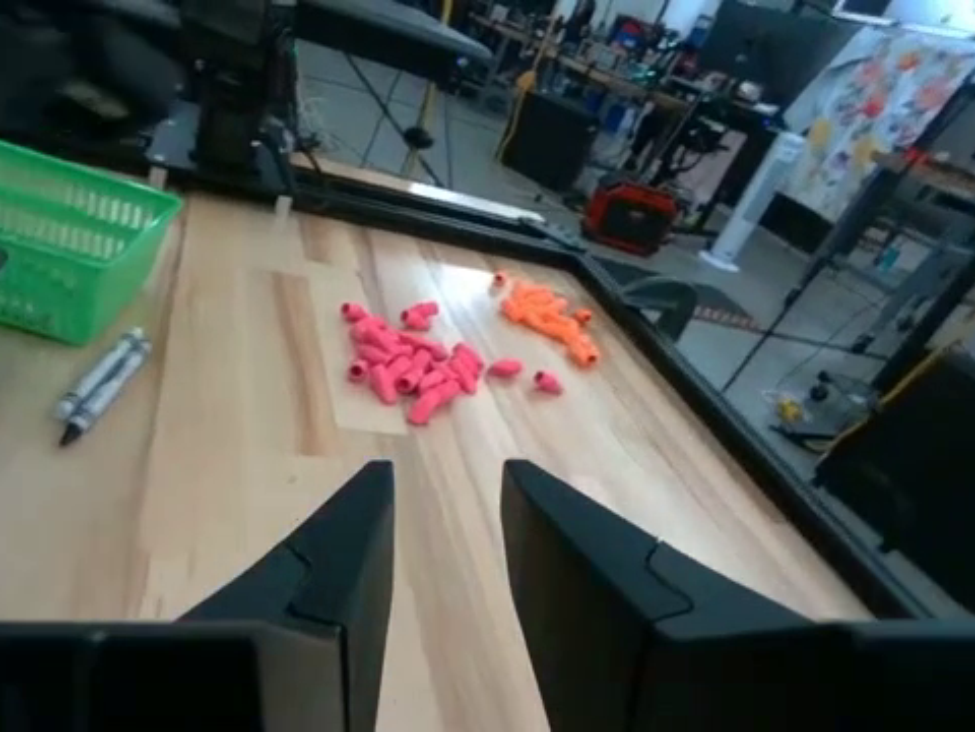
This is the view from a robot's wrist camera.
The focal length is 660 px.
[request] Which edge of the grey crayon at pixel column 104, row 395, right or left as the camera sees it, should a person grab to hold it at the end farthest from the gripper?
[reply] Left
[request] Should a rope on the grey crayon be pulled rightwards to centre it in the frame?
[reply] Yes
